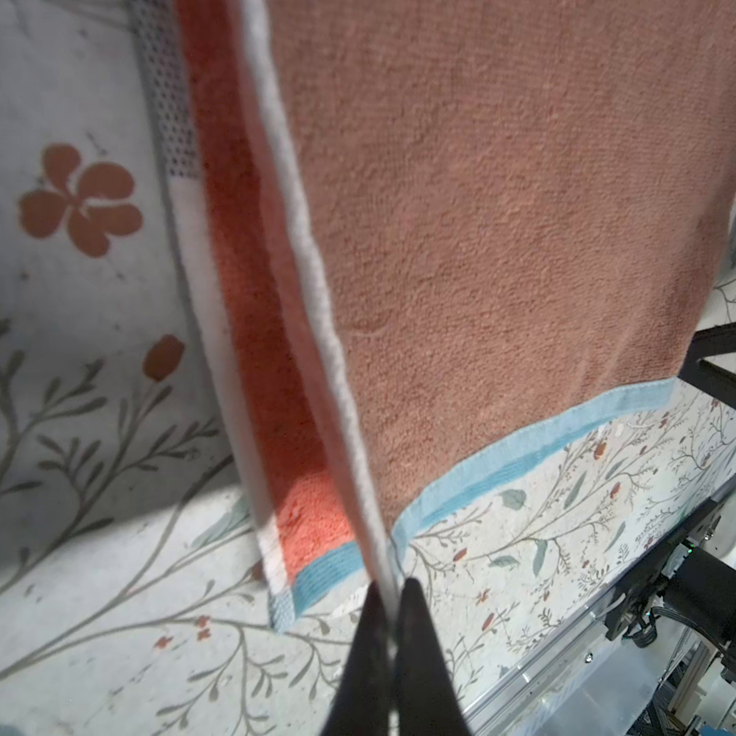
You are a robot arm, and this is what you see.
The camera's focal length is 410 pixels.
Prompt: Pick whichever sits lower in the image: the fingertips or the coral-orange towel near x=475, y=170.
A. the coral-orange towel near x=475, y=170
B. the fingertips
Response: B. the fingertips

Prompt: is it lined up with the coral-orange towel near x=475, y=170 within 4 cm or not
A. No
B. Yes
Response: A. No

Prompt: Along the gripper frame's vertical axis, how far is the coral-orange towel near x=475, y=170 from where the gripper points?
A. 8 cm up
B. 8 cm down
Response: A. 8 cm up

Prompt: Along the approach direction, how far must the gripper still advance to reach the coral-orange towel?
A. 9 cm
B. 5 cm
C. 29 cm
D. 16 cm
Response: B. 5 cm

